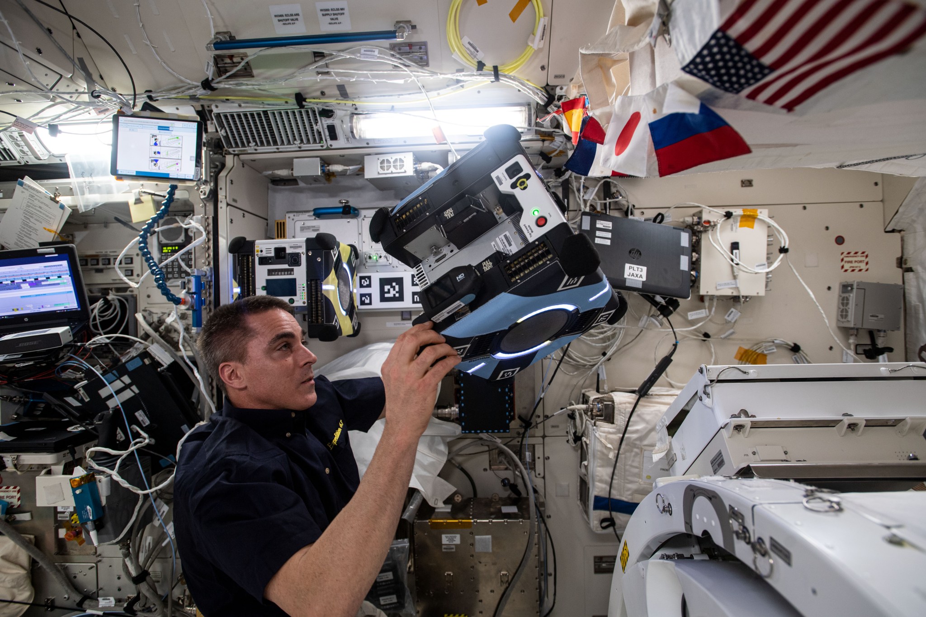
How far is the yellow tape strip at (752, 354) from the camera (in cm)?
253.5
